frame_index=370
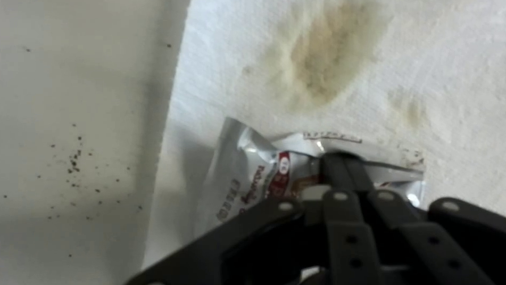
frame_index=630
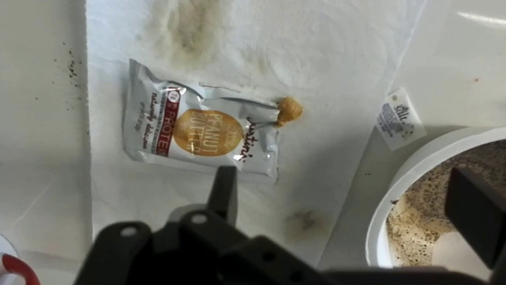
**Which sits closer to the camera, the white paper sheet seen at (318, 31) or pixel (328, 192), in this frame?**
The white paper sheet seen at (318, 31)

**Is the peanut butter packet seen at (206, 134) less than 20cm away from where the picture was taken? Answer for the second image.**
No

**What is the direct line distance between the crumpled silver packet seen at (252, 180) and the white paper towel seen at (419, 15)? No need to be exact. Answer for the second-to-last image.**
9cm

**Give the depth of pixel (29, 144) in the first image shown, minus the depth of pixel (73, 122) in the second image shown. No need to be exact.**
-10cm

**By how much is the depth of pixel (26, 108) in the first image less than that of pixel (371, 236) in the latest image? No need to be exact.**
7cm

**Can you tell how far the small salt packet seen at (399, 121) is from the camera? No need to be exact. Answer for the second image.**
25cm

